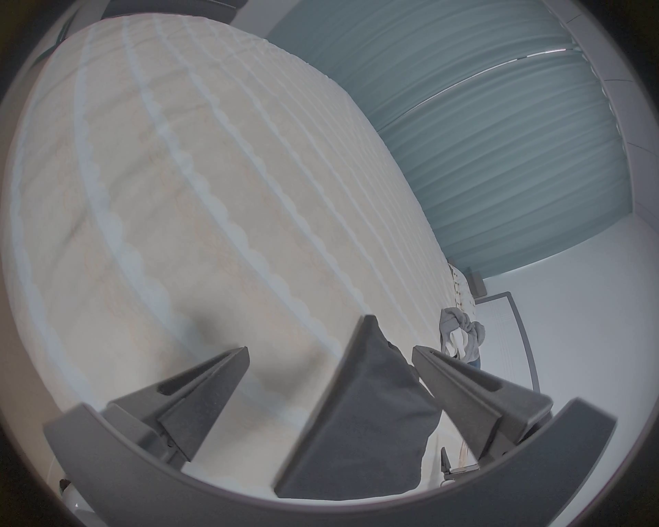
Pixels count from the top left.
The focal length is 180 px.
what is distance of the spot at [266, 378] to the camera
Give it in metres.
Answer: About 0.116 m.
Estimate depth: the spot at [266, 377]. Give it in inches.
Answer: About 4.6 in.
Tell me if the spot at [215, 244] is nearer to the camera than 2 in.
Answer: No.
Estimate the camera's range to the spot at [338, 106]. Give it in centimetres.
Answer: About 55.1 cm.
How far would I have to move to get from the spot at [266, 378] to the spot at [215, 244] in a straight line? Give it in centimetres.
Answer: About 10.9 cm.
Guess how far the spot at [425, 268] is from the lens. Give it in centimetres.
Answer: About 57.8 cm.
